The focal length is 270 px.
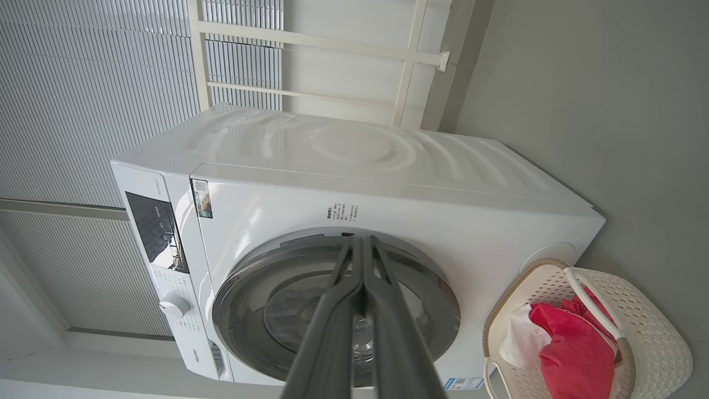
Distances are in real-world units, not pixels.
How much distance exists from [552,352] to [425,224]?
299mm

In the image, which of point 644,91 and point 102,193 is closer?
point 644,91

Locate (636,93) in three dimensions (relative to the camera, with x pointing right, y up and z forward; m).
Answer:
(0.479, 0.172, 0.418)

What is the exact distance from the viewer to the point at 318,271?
470mm

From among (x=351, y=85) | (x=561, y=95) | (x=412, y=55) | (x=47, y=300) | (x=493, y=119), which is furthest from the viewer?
(x=47, y=300)

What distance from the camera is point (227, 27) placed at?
3.304 feet

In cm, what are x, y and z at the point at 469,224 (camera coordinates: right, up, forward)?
(19.5, -4.4, 43.3)

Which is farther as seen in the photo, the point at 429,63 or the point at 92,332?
the point at 92,332

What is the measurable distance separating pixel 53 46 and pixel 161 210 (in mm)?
1315

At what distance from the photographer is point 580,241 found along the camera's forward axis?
1.488ft

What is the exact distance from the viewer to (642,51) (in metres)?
0.408

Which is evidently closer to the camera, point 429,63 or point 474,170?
point 474,170

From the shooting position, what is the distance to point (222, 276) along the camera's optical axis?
50.2cm

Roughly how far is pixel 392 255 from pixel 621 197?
1.324 feet

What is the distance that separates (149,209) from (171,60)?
0.985 m

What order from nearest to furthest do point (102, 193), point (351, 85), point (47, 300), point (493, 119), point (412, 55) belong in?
point (493, 119) < point (412, 55) < point (351, 85) < point (102, 193) < point (47, 300)

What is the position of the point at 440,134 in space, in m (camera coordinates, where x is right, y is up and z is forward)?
(0.239, 0.165, 0.706)

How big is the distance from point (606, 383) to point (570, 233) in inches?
8.71

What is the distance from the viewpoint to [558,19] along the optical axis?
1.964ft

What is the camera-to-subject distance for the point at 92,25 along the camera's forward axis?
104.2 cm

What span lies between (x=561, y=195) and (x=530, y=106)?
327 millimetres

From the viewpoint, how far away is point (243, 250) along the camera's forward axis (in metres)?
0.464

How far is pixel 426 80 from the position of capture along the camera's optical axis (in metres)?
1.123
